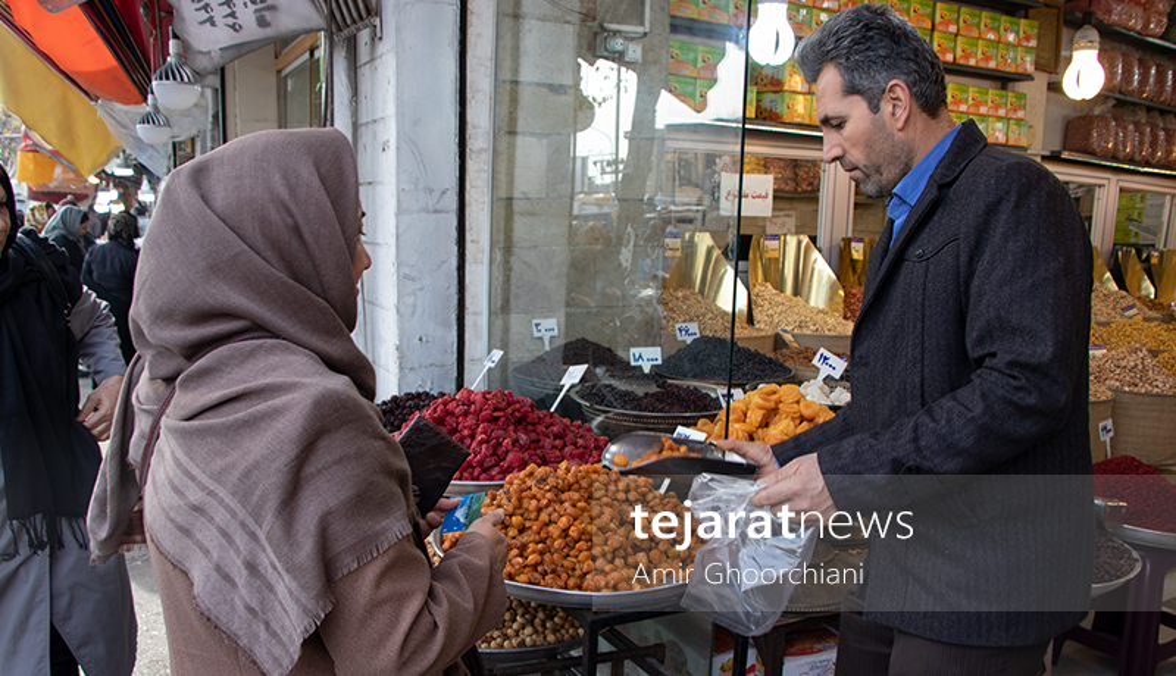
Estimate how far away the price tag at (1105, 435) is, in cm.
350.0
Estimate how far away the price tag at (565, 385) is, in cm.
289.1
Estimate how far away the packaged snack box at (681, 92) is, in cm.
259.9
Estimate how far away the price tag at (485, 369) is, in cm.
309.0
